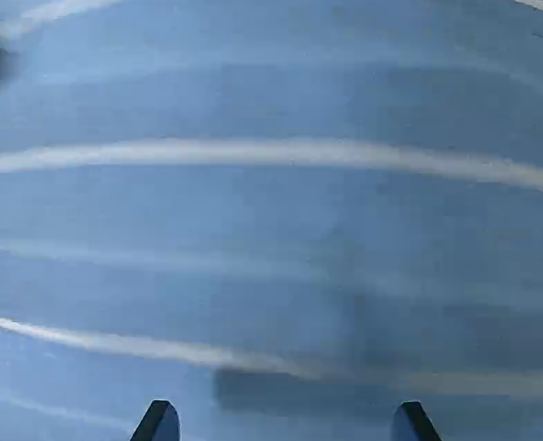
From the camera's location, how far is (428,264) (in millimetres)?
117

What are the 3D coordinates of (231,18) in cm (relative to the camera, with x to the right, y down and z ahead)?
(-1.3, -6.9, 13.4)

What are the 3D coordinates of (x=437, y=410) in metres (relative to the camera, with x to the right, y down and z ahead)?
(0.051, 0.056, 0.114)

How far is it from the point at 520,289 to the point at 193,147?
108 millimetres

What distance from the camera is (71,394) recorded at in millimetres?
143

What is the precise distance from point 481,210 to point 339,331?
0.055 metres

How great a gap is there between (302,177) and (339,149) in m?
0.014

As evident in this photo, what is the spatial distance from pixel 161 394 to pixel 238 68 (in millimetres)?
110

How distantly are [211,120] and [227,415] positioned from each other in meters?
0.095

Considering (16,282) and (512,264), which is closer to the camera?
(512,264)

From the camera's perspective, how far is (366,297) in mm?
120

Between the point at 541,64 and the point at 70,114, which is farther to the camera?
the point at 70,114

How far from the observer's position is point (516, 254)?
111 millimetres

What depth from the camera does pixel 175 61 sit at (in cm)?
13.8

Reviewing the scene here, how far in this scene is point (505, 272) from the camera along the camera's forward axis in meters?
0.111

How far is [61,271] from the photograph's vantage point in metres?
0.146

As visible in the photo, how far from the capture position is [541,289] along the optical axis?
10.8 centimetres

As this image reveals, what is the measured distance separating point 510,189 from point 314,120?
6.1 cm

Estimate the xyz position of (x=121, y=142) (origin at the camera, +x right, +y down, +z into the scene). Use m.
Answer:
(-0.051, -0.028, 0.141)

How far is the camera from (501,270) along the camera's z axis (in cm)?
11.2
